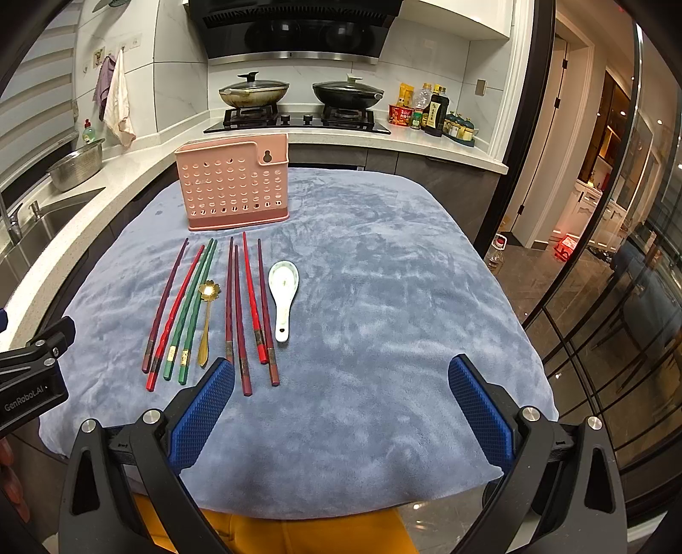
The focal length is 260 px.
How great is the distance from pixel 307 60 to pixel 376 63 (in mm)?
361

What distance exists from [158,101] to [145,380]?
1035mm

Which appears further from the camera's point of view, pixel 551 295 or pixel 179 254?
pixel 551 295

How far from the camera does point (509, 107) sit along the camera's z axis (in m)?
0.800

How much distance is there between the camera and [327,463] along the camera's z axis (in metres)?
0.185

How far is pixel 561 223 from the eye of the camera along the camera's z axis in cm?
207.7

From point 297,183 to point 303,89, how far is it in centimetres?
100.7

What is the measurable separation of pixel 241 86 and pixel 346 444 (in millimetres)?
1246

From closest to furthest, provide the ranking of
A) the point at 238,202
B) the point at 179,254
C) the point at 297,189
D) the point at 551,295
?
the point at 179,254
the point at 238,202
the point at 297,189
the point at 551,295

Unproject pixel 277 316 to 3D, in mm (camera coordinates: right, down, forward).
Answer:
(-71, 33, 281)

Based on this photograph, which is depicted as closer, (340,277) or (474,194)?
(340,277)

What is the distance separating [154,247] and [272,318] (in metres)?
0.268

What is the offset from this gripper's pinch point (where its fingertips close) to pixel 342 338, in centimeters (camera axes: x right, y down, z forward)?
(-0.1, 1.9, 15.1)

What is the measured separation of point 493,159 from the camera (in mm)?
973

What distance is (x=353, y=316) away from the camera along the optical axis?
30.4 cm

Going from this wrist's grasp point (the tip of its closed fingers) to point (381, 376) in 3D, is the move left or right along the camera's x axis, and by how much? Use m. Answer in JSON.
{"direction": "right", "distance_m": 0.038}

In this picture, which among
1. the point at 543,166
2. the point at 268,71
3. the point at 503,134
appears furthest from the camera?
the point at 543,166

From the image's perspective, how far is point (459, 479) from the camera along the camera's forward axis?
0.570 ft

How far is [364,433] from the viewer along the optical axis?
20.8cm

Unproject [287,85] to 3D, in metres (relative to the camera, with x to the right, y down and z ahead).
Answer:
(-0.248, -0.895, 0.909)

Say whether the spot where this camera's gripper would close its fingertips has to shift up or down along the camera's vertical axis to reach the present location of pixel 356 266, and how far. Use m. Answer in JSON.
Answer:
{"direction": "up", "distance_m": 0.064}

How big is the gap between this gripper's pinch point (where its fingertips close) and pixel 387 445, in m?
0.132

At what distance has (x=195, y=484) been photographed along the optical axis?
15.0 cm

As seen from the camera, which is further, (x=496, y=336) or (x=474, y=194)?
(x=474, y=194)

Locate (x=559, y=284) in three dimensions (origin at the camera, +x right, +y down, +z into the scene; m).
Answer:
(0.807, -0.006, 0.741)

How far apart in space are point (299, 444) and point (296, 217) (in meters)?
0.366

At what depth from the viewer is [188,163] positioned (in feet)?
1.085
